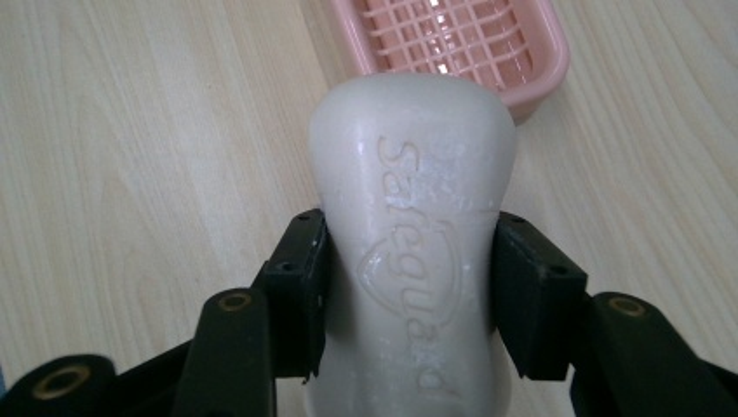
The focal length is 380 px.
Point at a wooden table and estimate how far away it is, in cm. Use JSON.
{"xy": [131, 131], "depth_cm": 18.3}
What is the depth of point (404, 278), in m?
0.069
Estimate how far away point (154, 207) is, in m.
0.179
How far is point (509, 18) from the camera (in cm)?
16.9
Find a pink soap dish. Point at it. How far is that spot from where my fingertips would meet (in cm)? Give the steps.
Where the fingertips would meet: pixel (398, 230), depth ≈ 11.2 cm
Pink soap dish: pixel (470, 40), depth ≈ 17.2 cm
Forward = object depth - fingertip depth = 17.2 - 11.2 = 6.0 cm
Right of the fingertips ≈ 3.8 cm
Down from the fingertips ≈ -8.3 cm
Distance = sqrt(forward^2 + right^2 + down^2) = sqrt(6.0^2 + 3.8^2 + (-8.3)^2) = 10.9 cm
